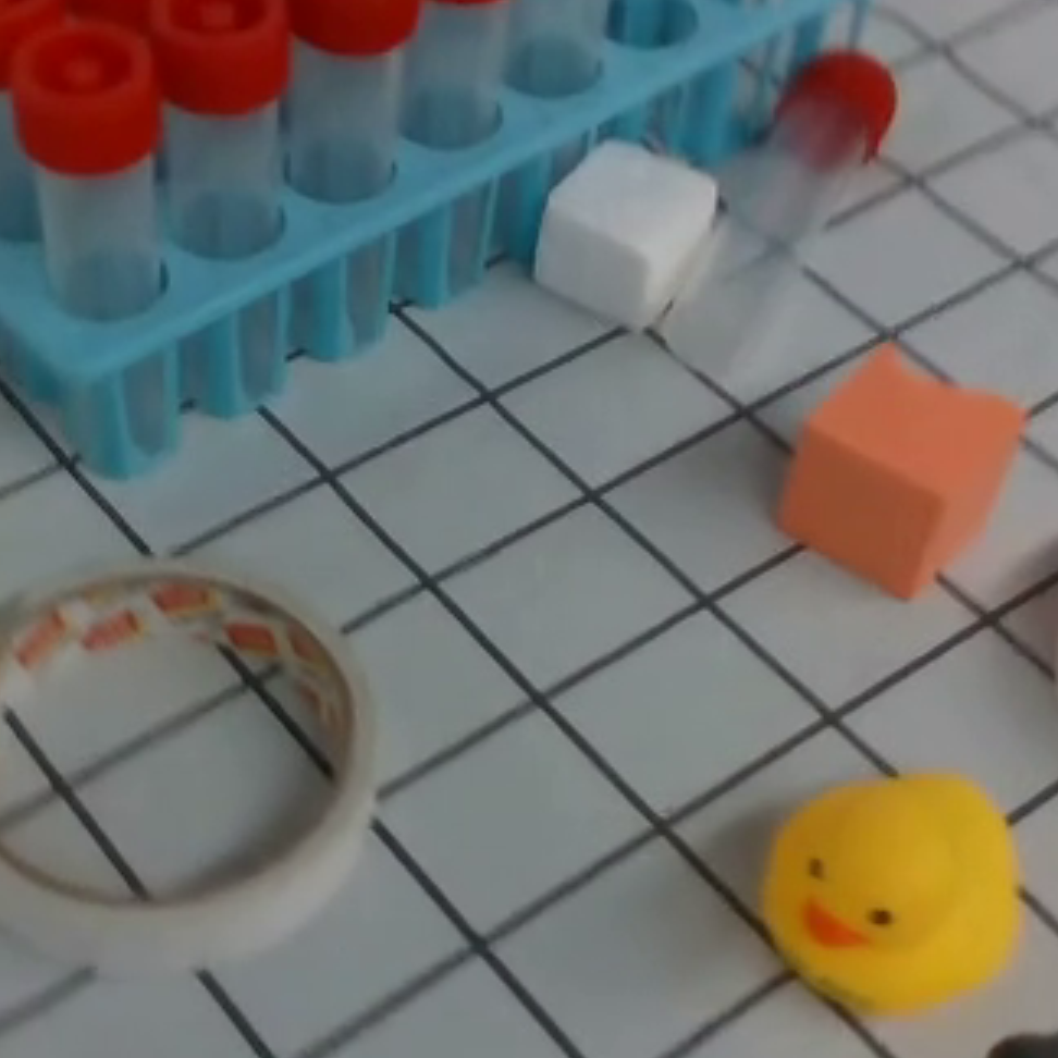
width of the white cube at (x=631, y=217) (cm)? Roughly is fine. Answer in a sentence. The white cube at (x=631, y=217) measures 4 cm across.
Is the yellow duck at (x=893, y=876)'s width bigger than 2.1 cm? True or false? True
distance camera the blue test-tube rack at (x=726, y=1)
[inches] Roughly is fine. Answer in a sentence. In camera coordinates, the blue test-tube rack at (x=726, y=1) has a depth of 22 in.
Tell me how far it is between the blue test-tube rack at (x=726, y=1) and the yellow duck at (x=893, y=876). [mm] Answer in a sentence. Measured point to point, the blue test-tube rack at (x=726, y=1) and the yellow duck at (x=893, y=876) are 285 mm apart.
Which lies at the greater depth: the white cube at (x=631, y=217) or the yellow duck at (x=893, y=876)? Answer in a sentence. Between the white cube at (x=631, y=217) and the yellow duck at (x=893, y=876), the object deeper in the scene is the white cube.
